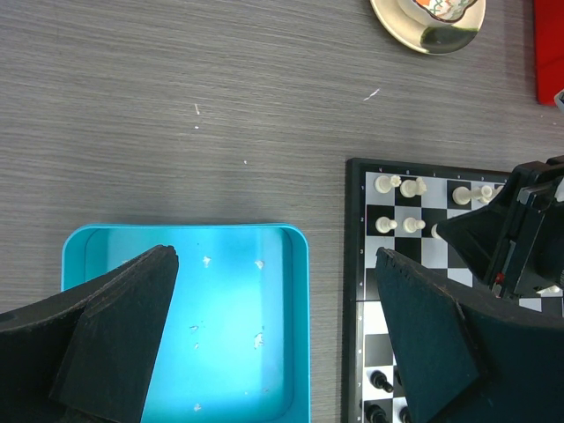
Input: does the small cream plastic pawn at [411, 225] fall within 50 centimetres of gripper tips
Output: Yep.
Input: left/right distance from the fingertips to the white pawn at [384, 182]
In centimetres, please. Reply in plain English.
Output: Just about 10.7 centimetres to the right.
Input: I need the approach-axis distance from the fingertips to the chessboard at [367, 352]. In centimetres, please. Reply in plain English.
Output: Around 2.8 centimetres forward.
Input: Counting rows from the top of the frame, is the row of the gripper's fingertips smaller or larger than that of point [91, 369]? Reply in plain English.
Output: The row number is smaller for the gripper's fingertips.
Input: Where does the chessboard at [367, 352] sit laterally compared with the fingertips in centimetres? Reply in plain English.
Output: Roughly 8.6 centimetres to the right.
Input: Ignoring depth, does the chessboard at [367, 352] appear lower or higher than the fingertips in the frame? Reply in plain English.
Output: The chessboard at [367, 352] is lower in the frame.
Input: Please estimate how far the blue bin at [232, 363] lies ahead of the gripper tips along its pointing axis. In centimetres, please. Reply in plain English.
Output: It's 1.6 centimetres.
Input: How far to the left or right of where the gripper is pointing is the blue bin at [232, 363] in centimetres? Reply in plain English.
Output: Probably 4.4 centimetres to the left.
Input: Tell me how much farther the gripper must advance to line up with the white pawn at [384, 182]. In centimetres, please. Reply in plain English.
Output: 16.3 centimetres more.
